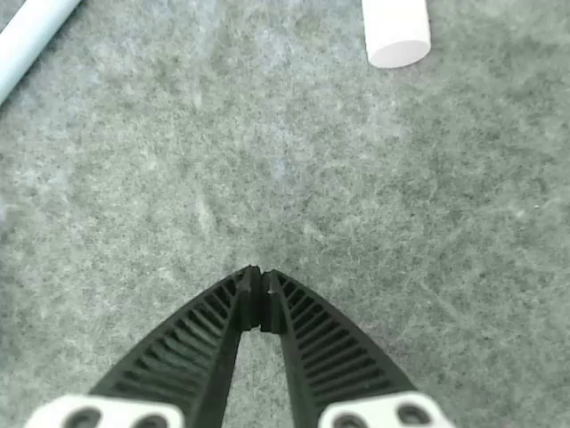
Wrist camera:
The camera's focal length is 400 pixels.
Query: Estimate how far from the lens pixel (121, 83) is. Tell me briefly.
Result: In this image, the depth of pixel (121, 83) is roughly 14.4 cm.
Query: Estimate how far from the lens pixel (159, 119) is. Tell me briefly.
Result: In this image, the depth of pixel (159, 119) is roughly 14.2 cm.
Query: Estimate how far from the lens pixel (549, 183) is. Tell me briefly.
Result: In this image, the depth of pixel (549, 183) is roughly 12.5 cm.
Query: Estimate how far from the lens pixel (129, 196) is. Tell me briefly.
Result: In this image, the depth of pixel (129, 196) is roughly 14.0 cm.
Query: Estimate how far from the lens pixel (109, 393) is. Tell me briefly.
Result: In this image, the depth of pixel (109, 393) is roughly 7.7 cm.
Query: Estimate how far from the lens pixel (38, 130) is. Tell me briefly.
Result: In this image, the depth of pixel (38, 130) is roughly 14.7 cm.
